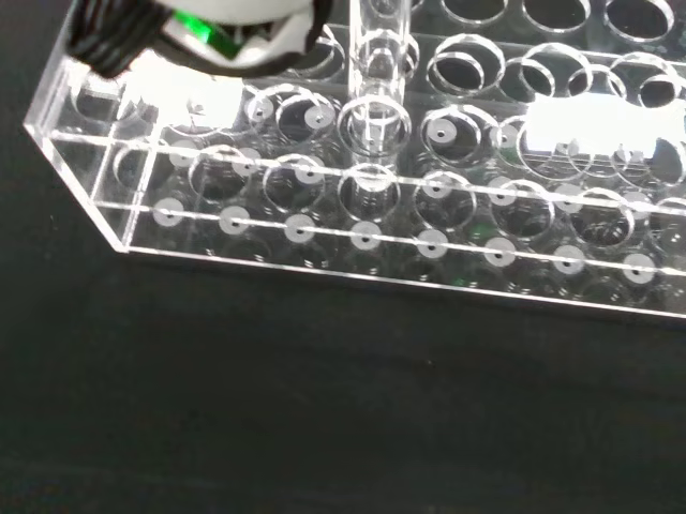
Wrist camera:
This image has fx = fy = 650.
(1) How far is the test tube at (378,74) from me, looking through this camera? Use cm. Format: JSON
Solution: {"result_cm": 18.7}
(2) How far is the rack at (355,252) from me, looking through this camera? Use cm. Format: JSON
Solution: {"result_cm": 23.4}
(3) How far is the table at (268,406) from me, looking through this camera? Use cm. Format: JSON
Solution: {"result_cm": 21.4}
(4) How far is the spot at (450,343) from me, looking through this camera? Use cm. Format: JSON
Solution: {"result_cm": 22.4}
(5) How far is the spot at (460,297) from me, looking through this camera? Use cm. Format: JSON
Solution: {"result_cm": 23.0}
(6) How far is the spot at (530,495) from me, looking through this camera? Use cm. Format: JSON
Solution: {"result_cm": 20.4}
